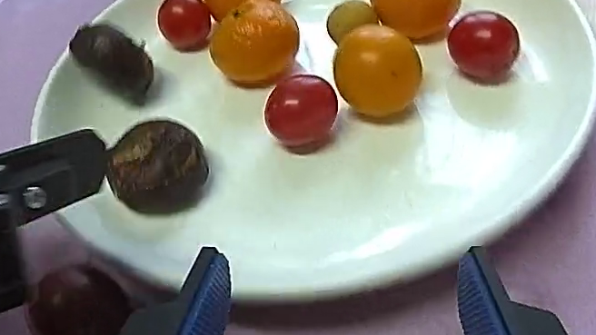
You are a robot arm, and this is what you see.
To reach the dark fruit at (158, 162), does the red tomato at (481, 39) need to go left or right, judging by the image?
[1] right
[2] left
2
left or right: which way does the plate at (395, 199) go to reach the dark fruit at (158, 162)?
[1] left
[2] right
1
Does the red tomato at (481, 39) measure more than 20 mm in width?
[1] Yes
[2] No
1
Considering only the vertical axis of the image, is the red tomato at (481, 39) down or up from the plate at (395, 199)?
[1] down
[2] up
2
